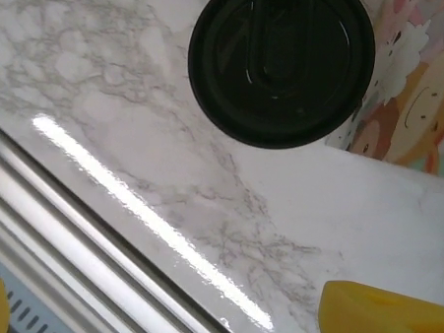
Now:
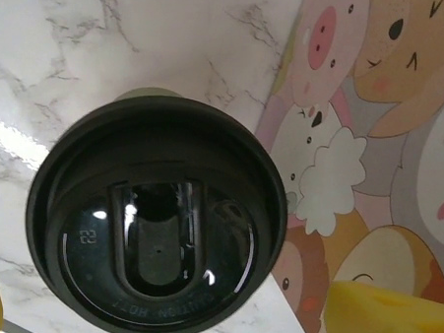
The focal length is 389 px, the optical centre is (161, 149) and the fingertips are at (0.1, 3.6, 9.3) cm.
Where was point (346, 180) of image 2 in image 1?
[415, 52]
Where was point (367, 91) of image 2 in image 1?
out of view
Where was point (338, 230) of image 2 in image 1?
[407, 83]
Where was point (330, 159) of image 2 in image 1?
[405, 50]
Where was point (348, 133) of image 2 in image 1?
[419, 26]
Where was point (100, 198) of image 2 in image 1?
[246, 10]
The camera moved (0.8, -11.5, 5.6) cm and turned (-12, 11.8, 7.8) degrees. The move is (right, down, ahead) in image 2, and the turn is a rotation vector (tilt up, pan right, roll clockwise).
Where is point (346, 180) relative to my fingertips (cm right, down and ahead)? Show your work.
Match in image 1: (415, 52)
Lens distortion: small
Without the rotation = (415, 52) rotated by (12, -11.8, -7.8) degrees = (308, -54)
Parallax in y = -54 − 180 = -234 px
Pixels from centre = -54 − 149 = -203 px
Depth = (focal length × move down − pixels from centre × move ahead) / parallax = (389 × (-11.5) − (-203) × 5.6) / (-234) = (-4473.5 − (-1136.8)) / (-234) = -3336.7 / (-234) = 14.3 cm
Right of the camera = (x − centre x) × depth / focal length = (346 − 161) × 14.3 / 389 = 6.8 cm
Down from the camera = (y − centre y) × depth / focal length = (180 − 149) × 14.3 / 389 = 1.1 cm
From the fingertips = (right, down, depth) − fingertips = (6.8, 1.1, 14.3) − (0.1, 3.6, 9.3) = (6.7, -2.5, 5.0) cm
Between the fingers? no
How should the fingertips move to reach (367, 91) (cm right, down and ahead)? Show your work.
Match in image 1: out of view, so can't triangulate
Estimated depth ≈ 14.0 cm
Right of the camera = (x − centre x) × depth / focal length = (367 − 161) × 14.0 / 389 = 7.4 cm
Down from the camera = (y − centre y) × depth / focal length = (91 − 149) × 14.0 / 389 = -2.1 cm
From the fingertips = (right, down, depth) − fingertips = (7.4, -2.1, 14.0) − (0.1, 3.6, 9.3) = (7.3, -5.7, 4.7) cm
Between the fingers? no
